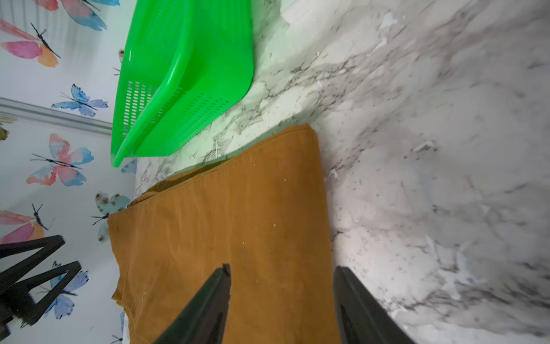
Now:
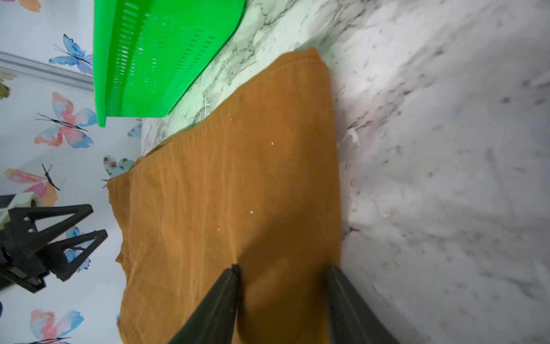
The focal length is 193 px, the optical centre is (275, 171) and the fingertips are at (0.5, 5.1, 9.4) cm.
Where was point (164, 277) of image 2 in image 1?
[182, 298]
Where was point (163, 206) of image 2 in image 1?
[179, 234]
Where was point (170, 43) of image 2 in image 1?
[196, 106]
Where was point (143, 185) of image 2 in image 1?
[155, 217]
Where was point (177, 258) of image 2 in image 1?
[197, 277]
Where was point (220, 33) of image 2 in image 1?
[233, 98]
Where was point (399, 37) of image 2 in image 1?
[355, 119]
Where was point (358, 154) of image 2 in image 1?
[338, 184]
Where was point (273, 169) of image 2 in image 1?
[287, 196]
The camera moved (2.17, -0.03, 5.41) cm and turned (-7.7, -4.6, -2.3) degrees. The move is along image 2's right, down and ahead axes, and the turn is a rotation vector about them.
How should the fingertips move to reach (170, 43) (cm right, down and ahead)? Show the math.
Match in image 1: (196, 106)
Lens distortion: small
With the camera's turn undone = (196, 106) rotated by (7.7, 4.6, 2.3) degrees = (213, 75)
Parallax in x = 213 - 170 = 43 px
Pixels from centre = 213 - 275 = -62 px
Depth = (focal length * move right - pixels from centre * move ahead) / parallax = (193 * 2.17 - (-62) * 5.41) / 43 = (418.81 - (-335.42)) / 43 = 754.23 / 43 = 17.5 cm
Right of the camera ≈ -9.6 cm
Down from the camera ≈ -10.8 cm
From the fingertips = (right, down, depth) - fingertips = (-9.6, -10.8, 17.5) - (0.5, 5.1, 9.4) = (-10.1, -15.9, 8.1) cm
Between the fingers? no
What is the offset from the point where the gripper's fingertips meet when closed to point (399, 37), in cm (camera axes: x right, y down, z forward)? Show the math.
Match in image 1: (355, 119)
Lens distortion: small
With the camera's turn undone = (355, 119) rotated by (7.7, 4.6, 2.3) degrees = (381, 91)
Parallax in y = 91 - 37 = 54 px
Pixels from centre = 91 - 171 = -80 px
Depth = (focal length * move down - pixels from centre * move ahead) / parallax = (193 * (-0.03) - (-80) * 5.41) / 54 = (-5.79 - (-432.8)) / 54 = 427.01 / 54 = 7.9 cm
Right of the camera ≈ 5.1 cm
Down from the camera ≈ -5.1 cm
From the fingertips = (right, down, depth) - fingertips = (5.1, -5.1, 7.9) - (0.5, 5.1, 9.4) = (4.6, -10.2, -1.5) cm
Between the fingers? no
